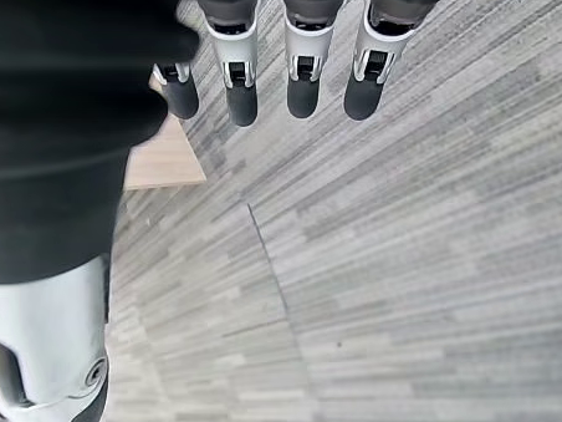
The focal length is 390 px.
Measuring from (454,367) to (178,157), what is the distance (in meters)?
0.802

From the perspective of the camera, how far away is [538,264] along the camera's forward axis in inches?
24.53

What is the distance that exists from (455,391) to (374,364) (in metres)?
0.157

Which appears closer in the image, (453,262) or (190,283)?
(453,262)

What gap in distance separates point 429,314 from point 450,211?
19.9cm

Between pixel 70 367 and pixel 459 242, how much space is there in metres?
0.710

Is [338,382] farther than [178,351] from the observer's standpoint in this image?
No

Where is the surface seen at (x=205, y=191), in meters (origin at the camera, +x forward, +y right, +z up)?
(1.171, -0.230, 0.061)

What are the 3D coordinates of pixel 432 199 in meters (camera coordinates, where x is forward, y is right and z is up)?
(0.706, 0.254, 0.020)

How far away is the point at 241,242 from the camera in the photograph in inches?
43.01

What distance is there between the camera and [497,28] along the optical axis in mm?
589

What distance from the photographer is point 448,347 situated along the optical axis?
0.745m

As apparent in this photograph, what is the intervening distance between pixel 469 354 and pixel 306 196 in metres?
0.418

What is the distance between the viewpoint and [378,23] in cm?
12.6

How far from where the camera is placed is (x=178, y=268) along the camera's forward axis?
1372mm

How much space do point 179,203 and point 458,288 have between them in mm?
882

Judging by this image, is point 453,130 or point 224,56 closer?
point 224,56

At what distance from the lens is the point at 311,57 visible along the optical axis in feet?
0.517

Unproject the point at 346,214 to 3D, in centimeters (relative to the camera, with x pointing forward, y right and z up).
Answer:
(83.1, 13.2, -0.7)

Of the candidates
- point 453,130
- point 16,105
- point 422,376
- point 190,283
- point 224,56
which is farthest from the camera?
point 190,283

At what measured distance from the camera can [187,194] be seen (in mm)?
1255

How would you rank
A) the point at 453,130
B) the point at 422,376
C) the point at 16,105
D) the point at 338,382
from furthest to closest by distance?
1. the point at 338,382
2. the point at 422,376
3. the point at 453,130
4. the point at 16,105

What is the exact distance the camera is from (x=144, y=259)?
1.565 meters
